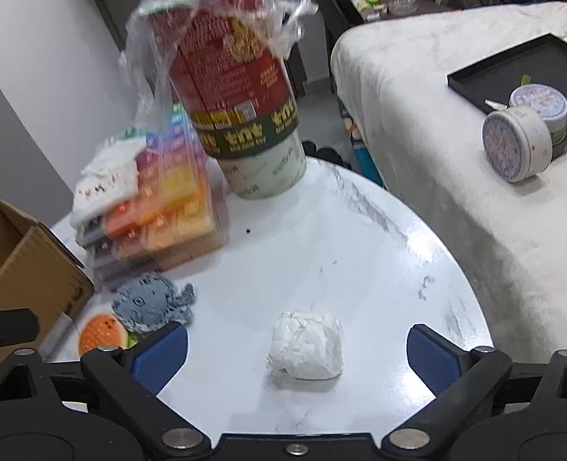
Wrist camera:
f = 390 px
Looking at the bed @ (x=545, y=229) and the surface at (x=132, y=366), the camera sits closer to the surface at (x=132, y=366).
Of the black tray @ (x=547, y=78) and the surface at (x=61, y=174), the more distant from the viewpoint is the surface at (x=61, y=174).
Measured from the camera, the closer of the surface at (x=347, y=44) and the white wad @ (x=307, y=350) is the white wad @ (x=307, y=350).
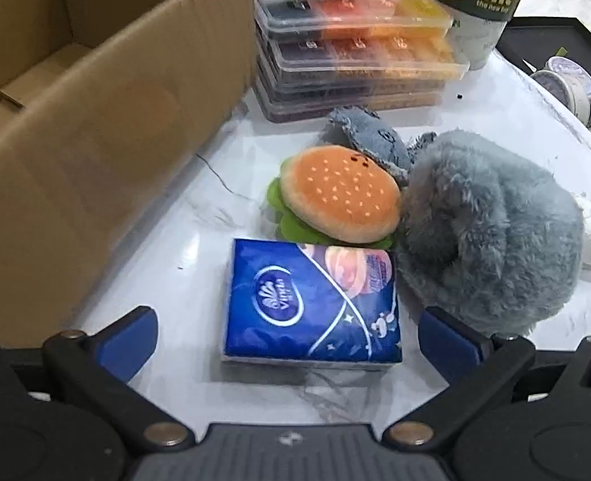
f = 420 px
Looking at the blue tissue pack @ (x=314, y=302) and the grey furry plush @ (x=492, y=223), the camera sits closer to the grey furry plush.
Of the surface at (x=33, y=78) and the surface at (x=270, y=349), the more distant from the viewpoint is the surface at (x=33, y=78).
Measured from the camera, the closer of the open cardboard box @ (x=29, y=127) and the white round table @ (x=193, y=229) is the open cardboard box.
